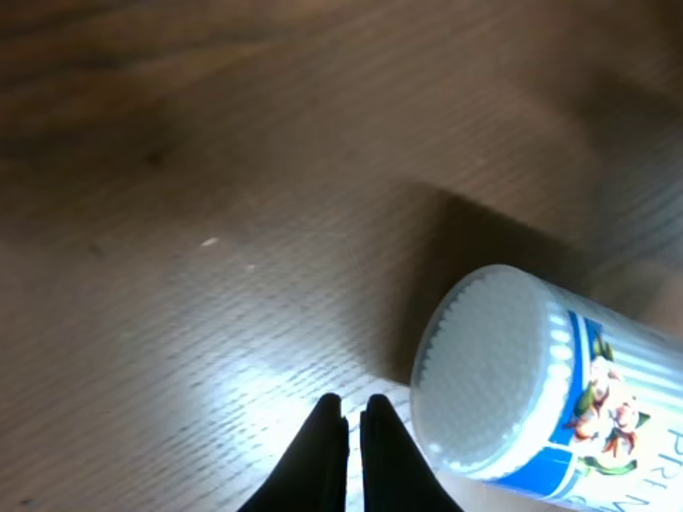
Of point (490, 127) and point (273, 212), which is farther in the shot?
point (490, 127)

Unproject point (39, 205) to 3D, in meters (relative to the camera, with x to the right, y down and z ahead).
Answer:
(-0.101, -0.017, 0.155)

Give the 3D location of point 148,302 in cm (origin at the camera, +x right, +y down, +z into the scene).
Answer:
(-7.0, 1.7, 16.9)

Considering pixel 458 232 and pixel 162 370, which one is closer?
pixel 162 370

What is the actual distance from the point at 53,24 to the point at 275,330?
12.9 centimetres

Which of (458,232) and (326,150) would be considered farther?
(458,232)

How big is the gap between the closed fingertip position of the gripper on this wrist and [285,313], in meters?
0.09

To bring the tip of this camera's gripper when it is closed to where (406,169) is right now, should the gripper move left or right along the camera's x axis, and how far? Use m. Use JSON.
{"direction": "right", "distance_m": 0.026}

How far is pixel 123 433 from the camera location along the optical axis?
0.563 ft

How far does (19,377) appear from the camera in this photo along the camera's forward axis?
0.524ft

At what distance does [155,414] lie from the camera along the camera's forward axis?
174 millimetres

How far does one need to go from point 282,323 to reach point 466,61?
0.432 ft

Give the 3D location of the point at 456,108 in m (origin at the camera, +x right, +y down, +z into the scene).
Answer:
(0.048, -0.062, 0.193)

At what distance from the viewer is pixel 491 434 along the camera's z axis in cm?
14.6

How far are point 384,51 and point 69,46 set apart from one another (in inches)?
4.37

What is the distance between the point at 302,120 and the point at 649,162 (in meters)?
0.17

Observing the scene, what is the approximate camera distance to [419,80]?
0.19 metres

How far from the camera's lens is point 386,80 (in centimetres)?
18.3

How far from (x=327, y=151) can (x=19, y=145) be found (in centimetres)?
10.4

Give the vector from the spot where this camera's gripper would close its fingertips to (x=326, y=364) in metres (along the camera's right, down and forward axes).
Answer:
(-0.007, 0.011, 0.096)

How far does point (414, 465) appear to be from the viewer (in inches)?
2.54

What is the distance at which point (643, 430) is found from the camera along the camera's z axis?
0.479 feet

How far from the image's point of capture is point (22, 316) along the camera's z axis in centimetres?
15.8

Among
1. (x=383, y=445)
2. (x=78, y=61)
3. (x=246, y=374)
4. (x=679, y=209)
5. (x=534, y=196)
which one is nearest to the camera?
(x=383, y=445)

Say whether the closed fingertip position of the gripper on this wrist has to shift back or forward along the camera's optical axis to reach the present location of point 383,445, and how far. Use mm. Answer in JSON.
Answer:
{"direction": "back", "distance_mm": 25}

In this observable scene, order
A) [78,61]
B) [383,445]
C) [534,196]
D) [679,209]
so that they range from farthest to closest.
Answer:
1. [679,209]
2. [534,196]
3. [78,61]
4. [383,445]
